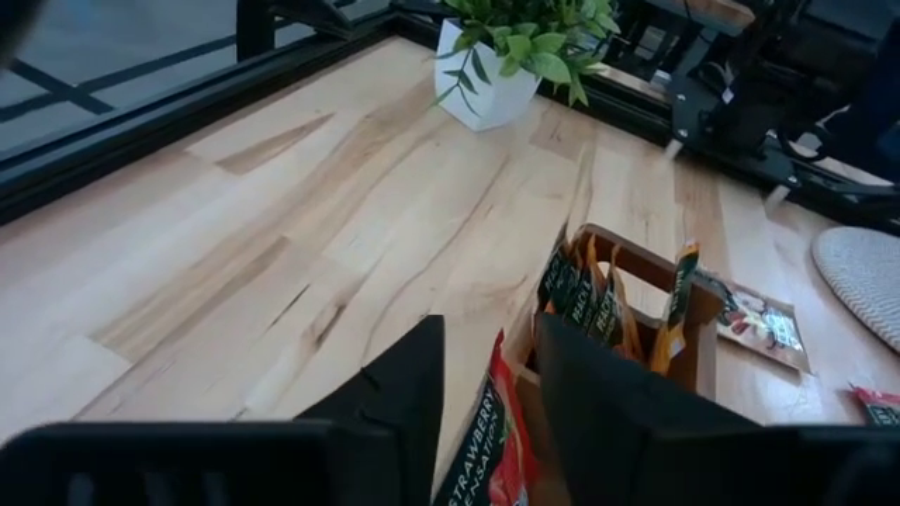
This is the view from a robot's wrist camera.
### Before approaching the small green potted plant at [516, 42], how far must I move horizontally and vertically to be lined up?
29 millimetres to the right, 85 millimetres up

### After a 100 millimetres push forward along its pointing axis, is the end effector still shy of the small green potted plant at [516, 42]? Reply YES or NO.
YES

